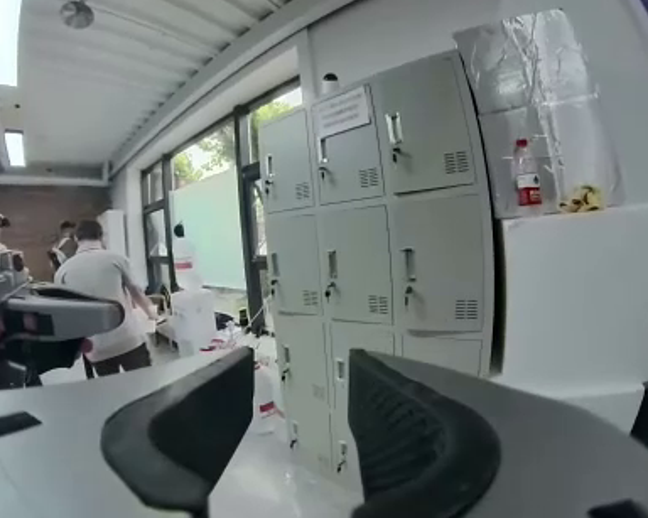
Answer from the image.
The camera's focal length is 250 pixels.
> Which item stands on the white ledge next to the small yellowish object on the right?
A clear plastic bottle with a red label stands next to it.
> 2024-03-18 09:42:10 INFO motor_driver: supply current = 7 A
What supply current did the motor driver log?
The motor driver logged a supply current of 7 A.
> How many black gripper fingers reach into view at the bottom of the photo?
There are two black gripper fingers.
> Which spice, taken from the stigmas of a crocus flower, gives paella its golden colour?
Saffron
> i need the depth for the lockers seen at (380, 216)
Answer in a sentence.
Measured from the camera, the lockers seen at (380, 216) is 0.86 metres away.
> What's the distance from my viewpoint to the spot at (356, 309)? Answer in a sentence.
The spot at (356, 309) appears at a camera distance of 0.97 metres.
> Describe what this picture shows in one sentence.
A wide-angle view past two black gripper fingers shows a bright room with grey metal cabinets, large windows and people on the left.
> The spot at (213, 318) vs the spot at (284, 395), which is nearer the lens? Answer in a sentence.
Checking the spot at (213, 318) against the spot at (284, 395), the one with less depth is the spot at (284, 395).
